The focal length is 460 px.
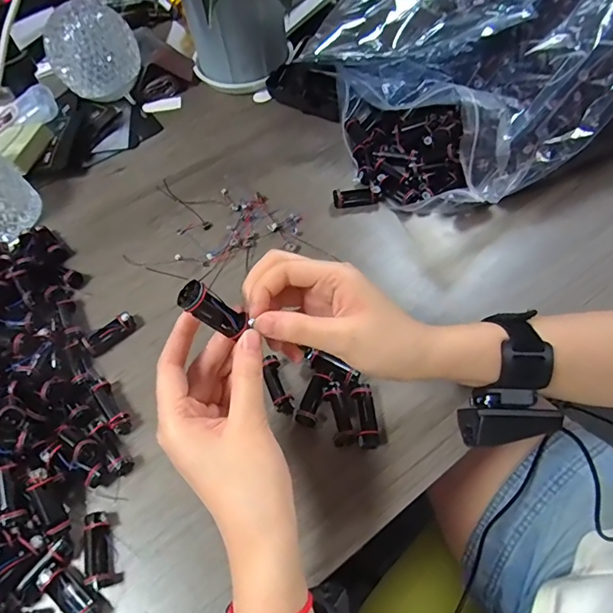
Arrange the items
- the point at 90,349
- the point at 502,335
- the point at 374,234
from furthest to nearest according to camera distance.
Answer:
the point at 374,234, the point at 90,349, the point at 502,335

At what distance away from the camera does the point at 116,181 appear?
52.7cm

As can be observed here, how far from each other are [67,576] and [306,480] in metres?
0.178

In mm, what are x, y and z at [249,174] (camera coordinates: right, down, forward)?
(-64, -149, 518)

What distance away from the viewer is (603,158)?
466mm

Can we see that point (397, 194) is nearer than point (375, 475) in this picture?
No

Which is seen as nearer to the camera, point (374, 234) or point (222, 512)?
point (222, 512)

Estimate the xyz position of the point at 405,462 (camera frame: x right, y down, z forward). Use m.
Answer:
(0.076, 0.120, 0.355)

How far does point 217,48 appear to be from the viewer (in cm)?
54.4

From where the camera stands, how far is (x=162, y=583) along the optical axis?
32.6 centimetres

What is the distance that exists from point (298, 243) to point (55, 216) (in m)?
0.277

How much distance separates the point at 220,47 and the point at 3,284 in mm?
355

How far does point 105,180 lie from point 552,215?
48.7 centimetres

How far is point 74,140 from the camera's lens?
548 mm

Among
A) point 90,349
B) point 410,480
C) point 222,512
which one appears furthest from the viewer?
point 90,349

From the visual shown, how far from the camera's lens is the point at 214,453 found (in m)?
0.250

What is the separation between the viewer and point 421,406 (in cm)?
37.1

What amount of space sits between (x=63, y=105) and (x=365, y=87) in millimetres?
378

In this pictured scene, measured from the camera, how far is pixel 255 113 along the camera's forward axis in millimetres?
572

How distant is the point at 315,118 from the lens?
54.7 cm

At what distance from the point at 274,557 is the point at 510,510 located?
1.076 ft

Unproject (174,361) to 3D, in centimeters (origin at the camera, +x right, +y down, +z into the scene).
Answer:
(-7.7, 3.2, 26.9)
